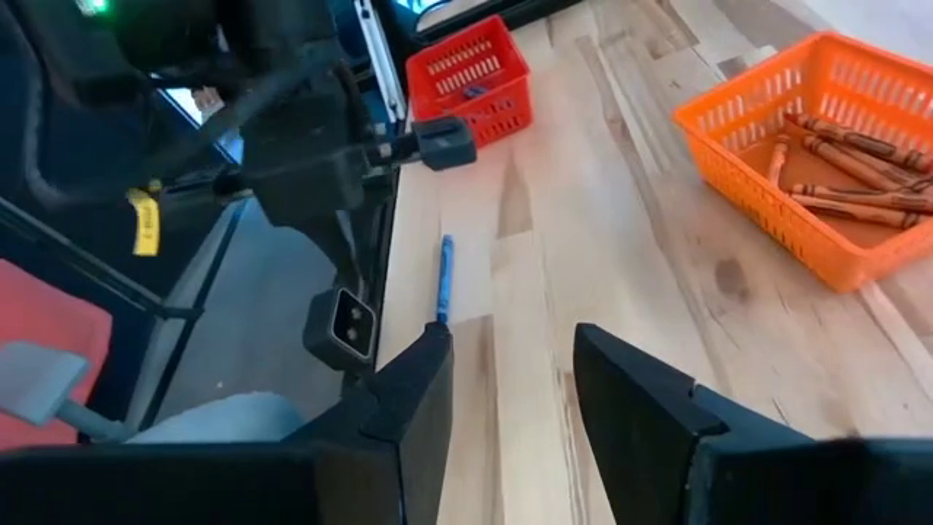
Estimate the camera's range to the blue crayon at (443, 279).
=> ~37.5cm.
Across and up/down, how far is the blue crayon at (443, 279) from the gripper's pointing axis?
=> Left 3.6cm, down 8.9cm.
